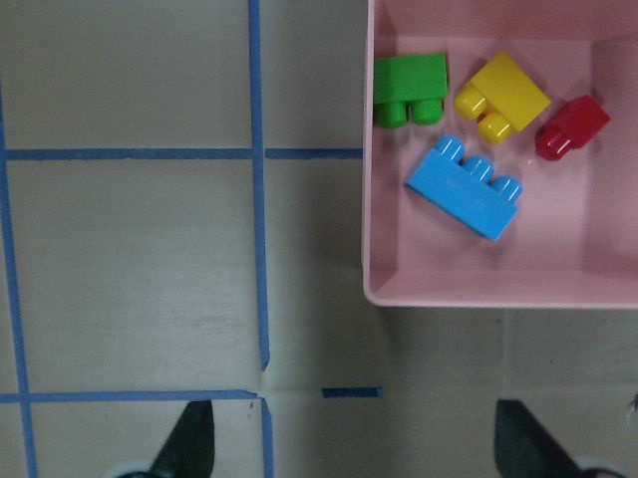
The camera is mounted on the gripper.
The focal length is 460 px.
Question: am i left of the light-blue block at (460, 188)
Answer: Yes

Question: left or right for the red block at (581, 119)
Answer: Right

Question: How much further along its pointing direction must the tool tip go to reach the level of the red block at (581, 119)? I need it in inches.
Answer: 10.2 inches

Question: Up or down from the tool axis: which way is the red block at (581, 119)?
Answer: Up

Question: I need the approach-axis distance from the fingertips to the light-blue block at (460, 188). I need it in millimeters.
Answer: 257 millimeters

